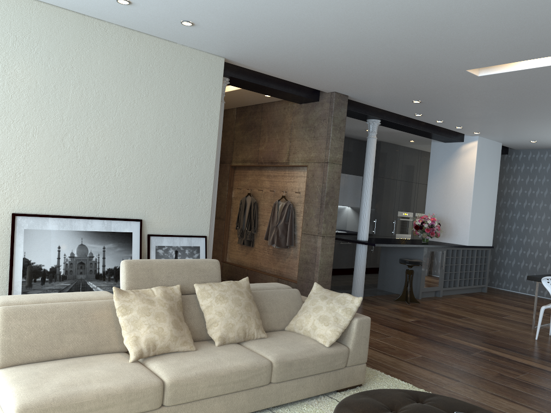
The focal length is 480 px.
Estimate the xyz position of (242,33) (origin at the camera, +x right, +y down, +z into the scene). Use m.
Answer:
(-0.31, -1.64, 4.56)

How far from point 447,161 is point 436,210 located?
0.99 metres

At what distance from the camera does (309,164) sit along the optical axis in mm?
6844

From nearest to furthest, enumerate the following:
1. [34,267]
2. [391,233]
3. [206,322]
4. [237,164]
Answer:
1. [206,322]
2. [34,267]
3. [237,164]
4. [391,233]

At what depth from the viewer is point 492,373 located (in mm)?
4602

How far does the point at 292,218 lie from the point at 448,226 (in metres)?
3.84

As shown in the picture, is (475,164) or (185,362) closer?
(185,362)

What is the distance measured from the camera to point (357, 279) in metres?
7.79

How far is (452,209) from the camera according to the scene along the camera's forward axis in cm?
933

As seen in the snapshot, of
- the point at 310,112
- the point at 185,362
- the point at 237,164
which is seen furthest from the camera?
the point at 237,164

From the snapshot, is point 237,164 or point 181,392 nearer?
point 181,392

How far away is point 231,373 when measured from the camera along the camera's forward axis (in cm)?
303

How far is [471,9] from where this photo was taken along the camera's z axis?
3590 millimetres

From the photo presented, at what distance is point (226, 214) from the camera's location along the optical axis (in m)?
8.43

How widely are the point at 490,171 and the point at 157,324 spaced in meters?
8.13

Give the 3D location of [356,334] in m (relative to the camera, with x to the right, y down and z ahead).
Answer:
(0.64, 1.00, 3.78)

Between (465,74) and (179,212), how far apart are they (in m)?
3.43

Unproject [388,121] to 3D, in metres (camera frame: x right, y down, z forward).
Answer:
(1.83, -1.38, 7.83)

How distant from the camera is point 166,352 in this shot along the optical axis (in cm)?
313

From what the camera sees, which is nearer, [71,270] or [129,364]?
[129,364]

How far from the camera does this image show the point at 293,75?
5928 mm

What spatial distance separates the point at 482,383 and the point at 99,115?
428cm

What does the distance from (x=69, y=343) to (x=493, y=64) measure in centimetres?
450
